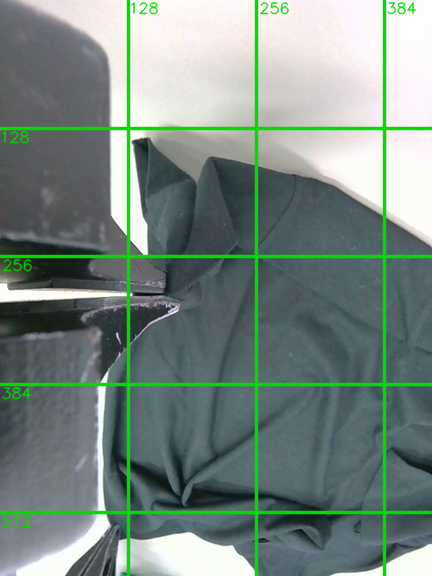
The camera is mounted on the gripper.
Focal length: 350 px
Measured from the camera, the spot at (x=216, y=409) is 38.2 cm away.
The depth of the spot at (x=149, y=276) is 11.1 cm.
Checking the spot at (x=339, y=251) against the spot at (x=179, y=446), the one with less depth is the spot at (x=339, y=251).
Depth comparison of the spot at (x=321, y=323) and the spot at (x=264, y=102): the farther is the spot at (x=321, y=323).
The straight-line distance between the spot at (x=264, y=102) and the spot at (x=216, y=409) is 29.6 cm.
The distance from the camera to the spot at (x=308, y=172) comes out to 26.4 cm.
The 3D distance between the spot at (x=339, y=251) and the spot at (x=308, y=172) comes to 6.7 cm.
